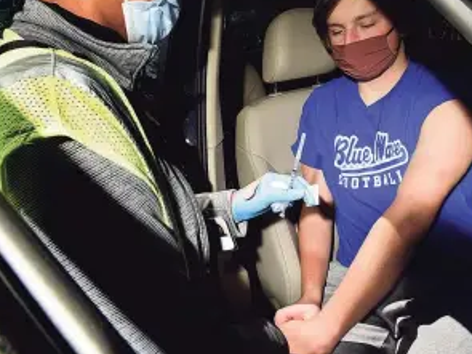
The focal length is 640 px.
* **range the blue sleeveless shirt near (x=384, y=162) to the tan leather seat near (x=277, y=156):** 25.5 cm
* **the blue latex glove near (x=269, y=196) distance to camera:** 103.5 cm
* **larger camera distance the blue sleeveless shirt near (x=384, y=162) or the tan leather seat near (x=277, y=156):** The tan leather seat
